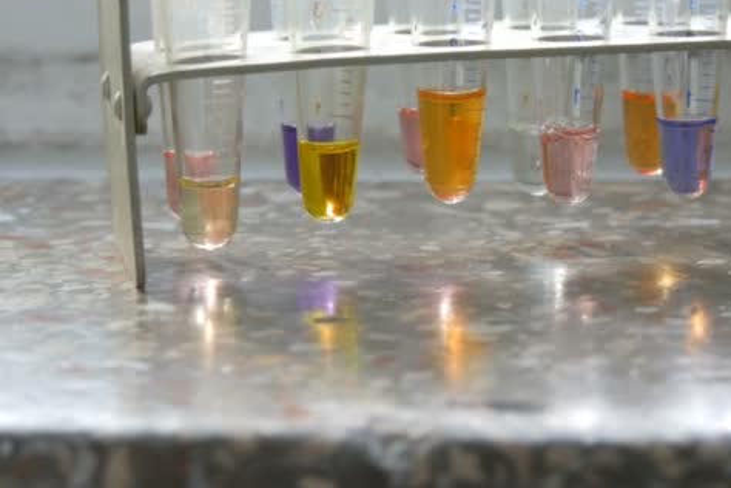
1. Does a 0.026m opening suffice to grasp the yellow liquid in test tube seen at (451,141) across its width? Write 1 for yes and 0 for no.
1
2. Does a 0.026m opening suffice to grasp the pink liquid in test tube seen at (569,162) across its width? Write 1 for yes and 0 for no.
1
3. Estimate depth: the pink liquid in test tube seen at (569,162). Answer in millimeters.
507mm.
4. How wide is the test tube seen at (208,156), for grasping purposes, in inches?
0.5in.
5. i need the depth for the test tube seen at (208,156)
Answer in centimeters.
49.1cm.
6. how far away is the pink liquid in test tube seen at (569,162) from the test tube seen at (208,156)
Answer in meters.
0.082m.
